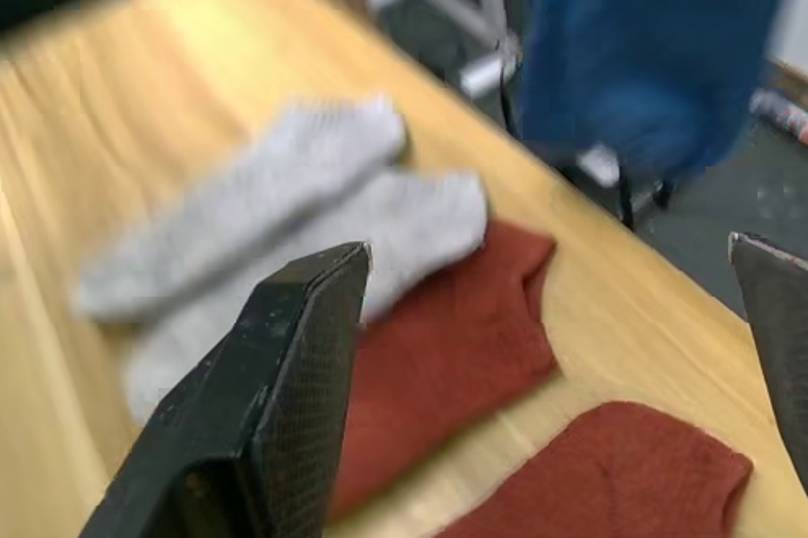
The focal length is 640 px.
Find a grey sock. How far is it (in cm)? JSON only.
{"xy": [318, 150], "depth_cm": 35.9}
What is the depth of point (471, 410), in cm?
25.2
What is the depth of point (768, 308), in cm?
9.4
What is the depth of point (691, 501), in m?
0.223
